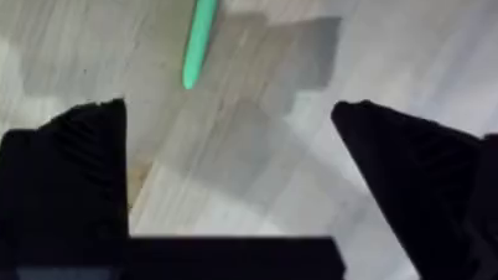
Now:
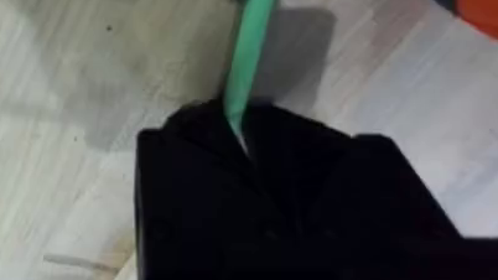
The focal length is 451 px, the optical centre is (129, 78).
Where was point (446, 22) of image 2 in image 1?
out of view
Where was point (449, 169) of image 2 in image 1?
[400, 89]
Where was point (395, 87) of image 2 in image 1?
[334, 12]
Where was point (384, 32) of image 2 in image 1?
out of view
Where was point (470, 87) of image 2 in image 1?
[396, 9]
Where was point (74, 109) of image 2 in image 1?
[82, 44]
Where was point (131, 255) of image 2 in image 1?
[140, 189]
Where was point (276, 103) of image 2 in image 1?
hidden
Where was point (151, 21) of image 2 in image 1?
out of view
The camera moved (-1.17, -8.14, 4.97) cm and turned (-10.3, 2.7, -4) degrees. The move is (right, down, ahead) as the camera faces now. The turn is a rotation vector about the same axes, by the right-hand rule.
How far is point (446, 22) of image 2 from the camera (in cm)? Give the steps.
Match in image 1: out of view, so can't triangulate
Depth ~ 19.3 cm
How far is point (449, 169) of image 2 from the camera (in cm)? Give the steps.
Match in image 1: (400, 89)
Lens distortion: small
Without the rotation = (400, 89) rotated by (10.3, -2.7, 4) degrees = (375, 26)
Disparity in y = 26 - 169 = -143 px
Pixels from centre = 26 - 78 = -52 px
Depth = (focal length * move down - pixels from centre * move ahead) / disparity = (451 * (-8.14) - (-52) * 4.97) / (-143) = (-3671.14 - (-258.44)) / (-143) = -3412.7 / (-143) = 23.9 cm
